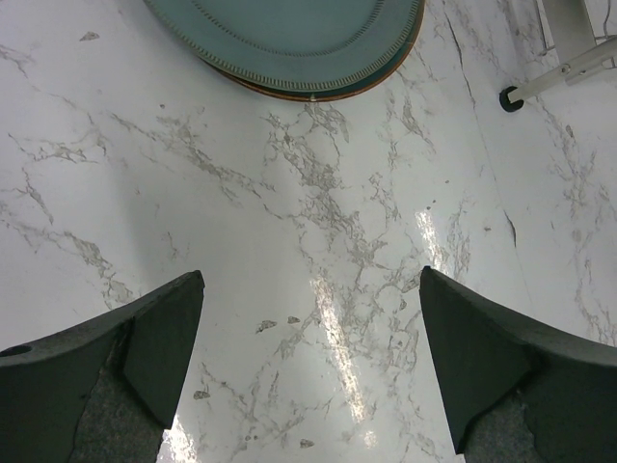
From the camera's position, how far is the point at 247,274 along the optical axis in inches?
10.63

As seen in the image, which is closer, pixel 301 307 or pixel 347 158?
pixel 301 307

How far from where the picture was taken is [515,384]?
0.258 ft

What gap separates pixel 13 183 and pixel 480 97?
37.2 centimetres

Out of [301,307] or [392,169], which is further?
[392,169]

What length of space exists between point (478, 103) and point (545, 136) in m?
0.084

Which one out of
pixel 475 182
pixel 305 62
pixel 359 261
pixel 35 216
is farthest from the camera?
pixel 475 182

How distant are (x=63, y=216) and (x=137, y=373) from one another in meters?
0.188

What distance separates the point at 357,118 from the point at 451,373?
236 millimetres

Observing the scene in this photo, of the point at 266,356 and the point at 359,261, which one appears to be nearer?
the point at 266,356

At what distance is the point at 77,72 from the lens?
24.5 cm

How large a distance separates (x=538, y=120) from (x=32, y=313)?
44.8 centimetres

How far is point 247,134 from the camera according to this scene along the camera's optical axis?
0.277 m

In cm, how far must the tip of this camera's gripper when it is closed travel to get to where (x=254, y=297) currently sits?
13.1

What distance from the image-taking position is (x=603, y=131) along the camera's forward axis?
1.308ft

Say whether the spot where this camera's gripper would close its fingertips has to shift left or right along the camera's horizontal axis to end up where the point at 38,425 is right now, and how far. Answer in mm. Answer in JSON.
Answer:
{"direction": "left", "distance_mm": 45}

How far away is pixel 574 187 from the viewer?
37.8cm

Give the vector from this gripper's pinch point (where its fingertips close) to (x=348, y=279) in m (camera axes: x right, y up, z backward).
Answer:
(0.028, -0.017, -0.145)

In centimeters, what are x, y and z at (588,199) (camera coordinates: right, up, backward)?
(28.2, 3.4, -38.4)

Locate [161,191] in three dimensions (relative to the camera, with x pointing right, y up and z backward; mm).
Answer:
(-104, 28, -256)

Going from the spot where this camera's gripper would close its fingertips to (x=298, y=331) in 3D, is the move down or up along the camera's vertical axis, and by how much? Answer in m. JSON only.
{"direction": "down", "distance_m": 0.054}

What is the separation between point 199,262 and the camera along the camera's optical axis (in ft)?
0.854

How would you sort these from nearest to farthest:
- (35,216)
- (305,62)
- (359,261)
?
(35,216) < (305,62) < (359,261)

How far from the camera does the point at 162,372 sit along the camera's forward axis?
0.361ft

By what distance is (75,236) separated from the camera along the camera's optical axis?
0.238m

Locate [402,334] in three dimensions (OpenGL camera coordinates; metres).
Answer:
(0.071, -0.082, -0.305)

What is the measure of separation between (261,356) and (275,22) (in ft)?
0.777
